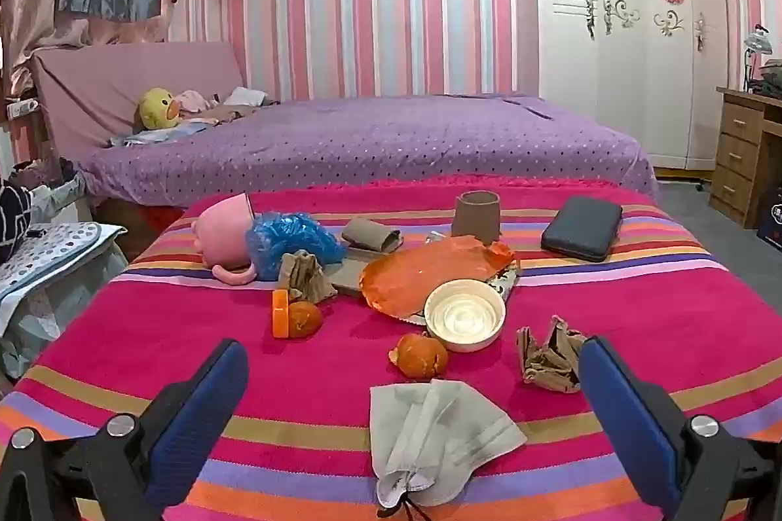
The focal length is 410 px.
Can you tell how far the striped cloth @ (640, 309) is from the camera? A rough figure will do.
Looks like 32 cm.
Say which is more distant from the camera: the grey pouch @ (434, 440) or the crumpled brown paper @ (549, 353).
I'd go with the crumpled brown paper.
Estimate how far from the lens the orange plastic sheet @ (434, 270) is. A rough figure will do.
Maybe 36 cm.
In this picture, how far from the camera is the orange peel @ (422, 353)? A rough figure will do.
About 26 cm.
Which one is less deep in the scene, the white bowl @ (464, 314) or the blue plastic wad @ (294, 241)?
the white bowl
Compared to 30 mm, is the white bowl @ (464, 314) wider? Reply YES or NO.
YES
